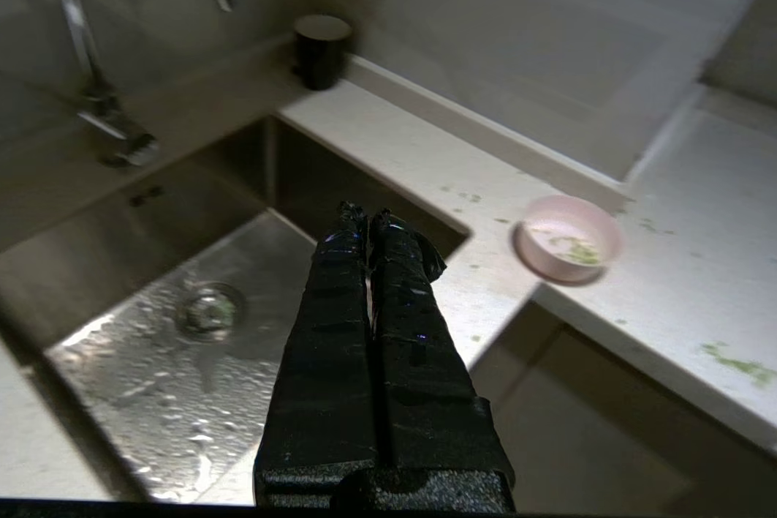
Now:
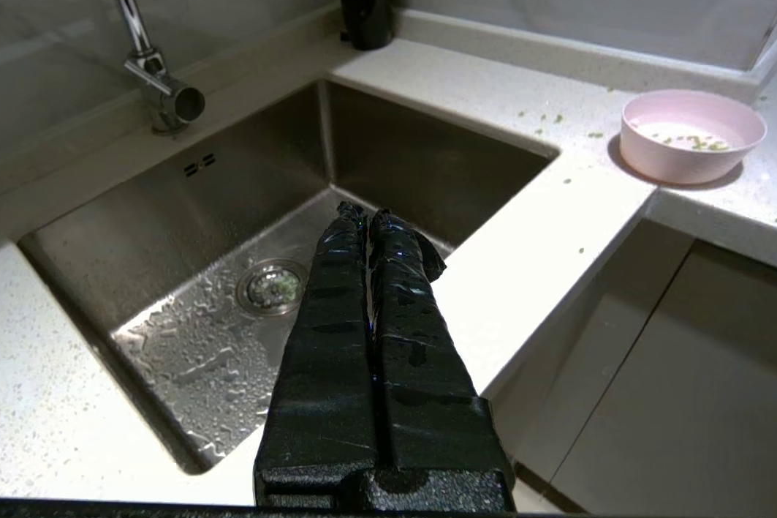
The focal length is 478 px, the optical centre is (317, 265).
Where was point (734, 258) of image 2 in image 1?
[589, 341]
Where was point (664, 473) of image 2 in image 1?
[526, 481]
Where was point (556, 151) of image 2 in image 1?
[470, 232]
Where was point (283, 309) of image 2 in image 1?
[219, 335]
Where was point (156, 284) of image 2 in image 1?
[96, 303]
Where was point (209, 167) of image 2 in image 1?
[156, 199]
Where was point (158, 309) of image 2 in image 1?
[98, 328]
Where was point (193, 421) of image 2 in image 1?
[130, 444]
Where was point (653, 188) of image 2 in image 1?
[539, 280]
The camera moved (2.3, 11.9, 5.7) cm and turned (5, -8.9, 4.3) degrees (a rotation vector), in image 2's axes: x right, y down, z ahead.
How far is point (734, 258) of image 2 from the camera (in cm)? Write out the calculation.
Match in image 1: (589, 341)
Lens distortion: small
With the camera's turn undone = (589, 341) rotated by (-5, 8.9, -4.3) degrees = (711, 369)
Disparity in y = 369 - 258 = 111 px
Pixels from centre = 369 - 265 = 104 px
Depth = (focal length * move down - pixels from centre * move ahead) / disparity = (478 * 11.9 - 104 * 5.7) / 111 = (5688.2 - 592.8) / 111 = 5095.4 / 111 = 45.9 cm
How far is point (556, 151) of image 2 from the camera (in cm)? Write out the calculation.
Match in image 1: (470, 232)
Lens distortion: small
With the camera's turn undone = (470, 232) rotated by (-5, 8.9, -4.3) degrees = (555, 258)
Disparity in y = 258 - 151 = 107 px
Pixels from centre = 258 - 265 = -7 px
Depth = (focal length * move down - pixels from centre * move ahead) / disparity = (478 * 11.9 - (-7) * 5.7) / 107 = (5688.2 - (-39.9)) / 107 = 5728.1 / 107 = 53.5 cm
